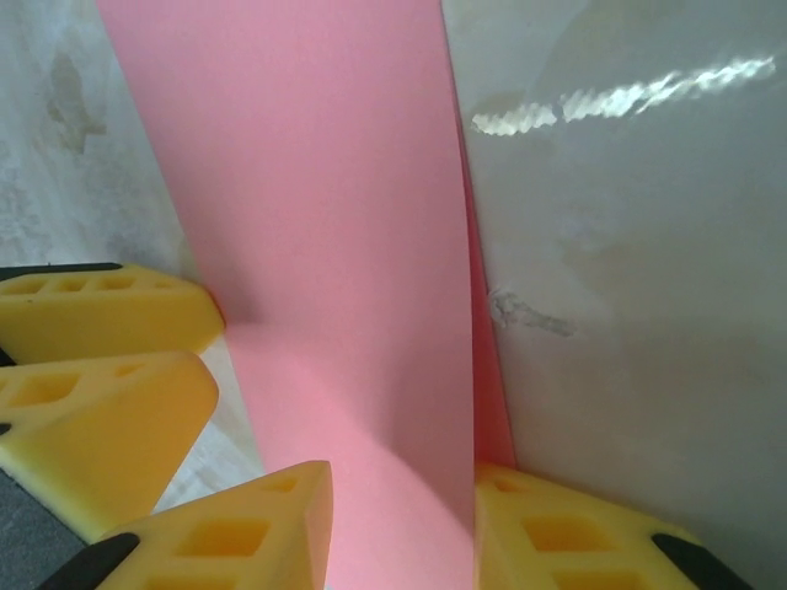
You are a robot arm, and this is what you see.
Query: gripper-frame offset to the paper at pixel (346, 221) (cm)?
Result: 1 to the left, 5 up, 2 forward
